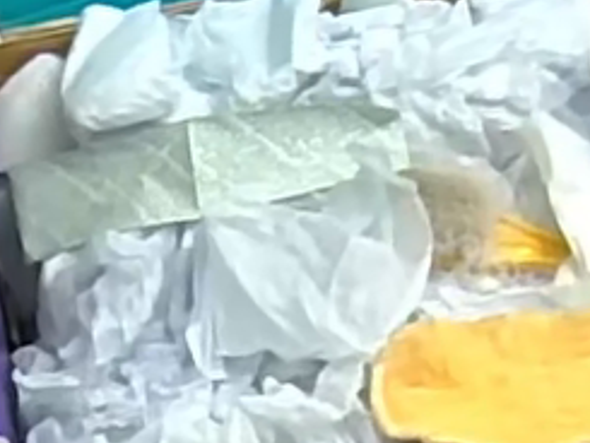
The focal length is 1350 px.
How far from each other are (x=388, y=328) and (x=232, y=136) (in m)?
0.129

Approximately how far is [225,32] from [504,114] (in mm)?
146

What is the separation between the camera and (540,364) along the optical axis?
1.942ft

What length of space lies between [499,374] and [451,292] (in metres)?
0.052

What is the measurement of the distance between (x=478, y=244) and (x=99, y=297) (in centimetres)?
17.5

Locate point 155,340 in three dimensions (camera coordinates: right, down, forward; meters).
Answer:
(-0.064, 0.054, 0.620)

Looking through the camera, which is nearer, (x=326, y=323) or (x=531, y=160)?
(x=326, y=323)

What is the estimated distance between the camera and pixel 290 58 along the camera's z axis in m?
0.640

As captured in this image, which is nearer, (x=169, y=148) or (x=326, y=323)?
(x=326, y=323)

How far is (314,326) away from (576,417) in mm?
115

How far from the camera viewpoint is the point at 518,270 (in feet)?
2.105

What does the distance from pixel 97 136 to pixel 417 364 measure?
0.198 meters

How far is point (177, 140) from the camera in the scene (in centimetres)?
64.0

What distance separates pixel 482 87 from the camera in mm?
651

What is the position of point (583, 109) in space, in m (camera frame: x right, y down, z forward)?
(0.145, -0.056, 0.674)

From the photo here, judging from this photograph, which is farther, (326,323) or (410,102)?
(410,102)

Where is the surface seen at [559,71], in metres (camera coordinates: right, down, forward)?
(0.136, -0.077, 0.689)

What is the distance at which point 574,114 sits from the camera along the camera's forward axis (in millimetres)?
672

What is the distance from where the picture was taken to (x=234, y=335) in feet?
1.955

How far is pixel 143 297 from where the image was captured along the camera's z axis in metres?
0.590

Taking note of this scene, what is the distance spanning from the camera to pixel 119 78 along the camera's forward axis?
25.63 inches
